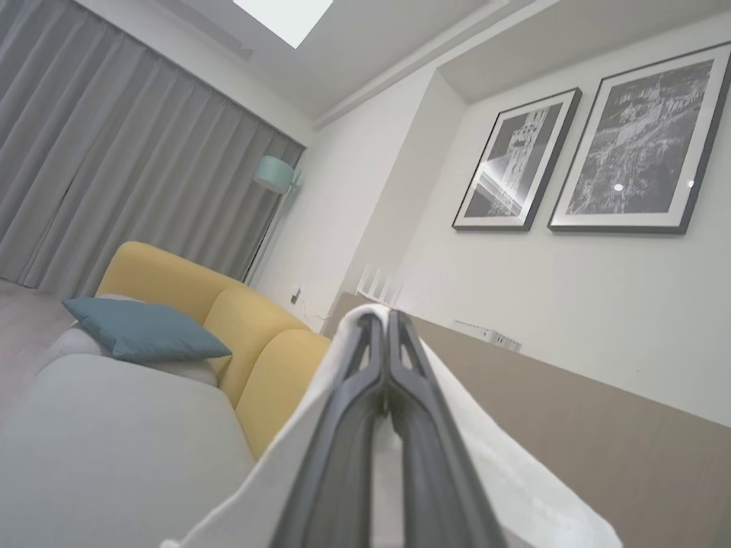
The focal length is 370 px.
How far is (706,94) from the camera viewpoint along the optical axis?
1.010 metres

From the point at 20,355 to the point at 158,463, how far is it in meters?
1.544

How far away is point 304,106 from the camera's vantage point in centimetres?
359.8

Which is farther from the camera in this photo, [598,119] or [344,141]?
[344,141]

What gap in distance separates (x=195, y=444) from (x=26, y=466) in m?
0.351

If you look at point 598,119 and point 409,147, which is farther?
point 409,147

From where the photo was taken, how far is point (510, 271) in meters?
1.380

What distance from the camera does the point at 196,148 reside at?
3.320m

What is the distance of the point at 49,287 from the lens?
286.7 centimetres

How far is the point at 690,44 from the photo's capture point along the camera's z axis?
1.155 m

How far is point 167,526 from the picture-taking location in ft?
1.973

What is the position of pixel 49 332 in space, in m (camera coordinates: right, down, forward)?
(-1.834, 0.342, 2.156)

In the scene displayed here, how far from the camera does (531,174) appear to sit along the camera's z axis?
1465mm

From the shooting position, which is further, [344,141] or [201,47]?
[201,47]

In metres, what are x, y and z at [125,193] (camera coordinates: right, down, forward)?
(-1.955, -0.654, 3.099)

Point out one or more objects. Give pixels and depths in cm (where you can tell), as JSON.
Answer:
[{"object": "garment", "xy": [504, 472]}, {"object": "beige wall panel", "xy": [579, 425], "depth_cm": 72.6}, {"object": "teal pillow", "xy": [146, 330], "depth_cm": 140.9}]

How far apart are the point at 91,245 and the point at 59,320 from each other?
31.41 inches

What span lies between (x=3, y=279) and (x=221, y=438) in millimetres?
2851
